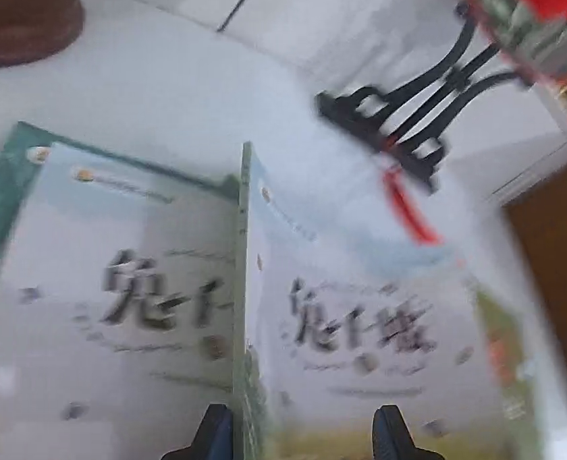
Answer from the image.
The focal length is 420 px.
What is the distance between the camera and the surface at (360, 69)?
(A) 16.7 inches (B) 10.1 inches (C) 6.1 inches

A

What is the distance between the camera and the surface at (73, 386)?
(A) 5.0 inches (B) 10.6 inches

A

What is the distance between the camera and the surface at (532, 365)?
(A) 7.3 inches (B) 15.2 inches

B

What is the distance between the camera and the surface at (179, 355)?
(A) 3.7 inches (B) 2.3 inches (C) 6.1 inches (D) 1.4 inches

C

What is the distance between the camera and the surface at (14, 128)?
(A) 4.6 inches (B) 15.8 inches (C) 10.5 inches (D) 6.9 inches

D

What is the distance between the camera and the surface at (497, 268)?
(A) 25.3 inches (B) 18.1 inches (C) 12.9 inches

B

